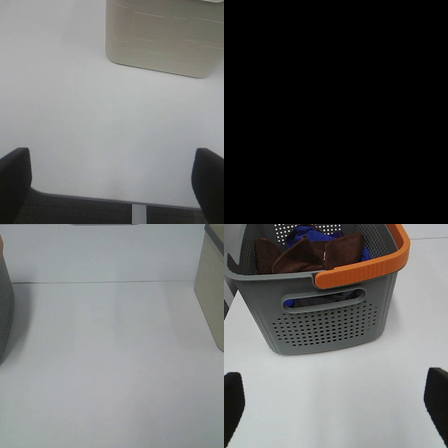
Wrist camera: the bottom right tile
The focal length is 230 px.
**Is the dark brown towel at (310, 252) beyond where the jaws end up after a 0.2 m advance along their pointing direction? (Y/N)**
Y

**how far is the dark brown towel at (310, 252) off the gripper line vertically in the hand cam**
Up 0.044 m

**Relative to the TCP, is the dark brown towel at (310, 252) off to the right? (Y/N)**
N

